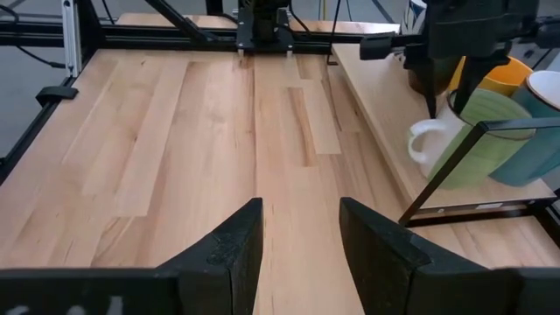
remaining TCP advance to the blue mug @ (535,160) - 217 mm
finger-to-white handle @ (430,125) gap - 262 mm
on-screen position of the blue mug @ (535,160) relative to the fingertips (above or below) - Above
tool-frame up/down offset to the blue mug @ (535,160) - Down 63 mm
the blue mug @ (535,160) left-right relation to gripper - Right
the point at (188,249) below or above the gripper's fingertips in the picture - Below
